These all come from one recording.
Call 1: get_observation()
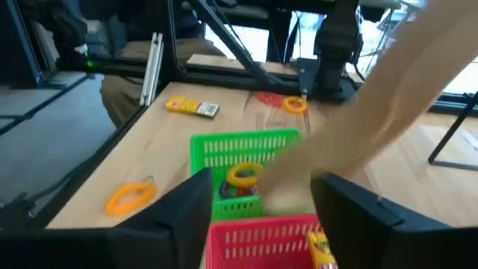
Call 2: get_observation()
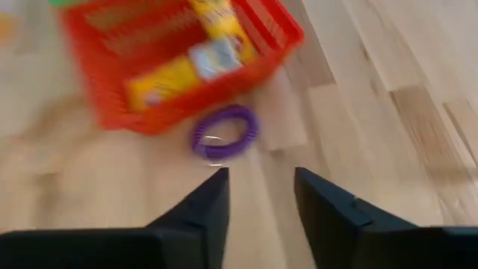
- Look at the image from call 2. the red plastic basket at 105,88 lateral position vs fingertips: left: 4.4 inches
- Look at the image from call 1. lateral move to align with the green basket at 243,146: left: 0.5 inches
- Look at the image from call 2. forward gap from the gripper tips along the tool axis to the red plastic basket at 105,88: 3.1 inches
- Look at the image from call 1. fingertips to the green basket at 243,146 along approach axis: 8.6 inches
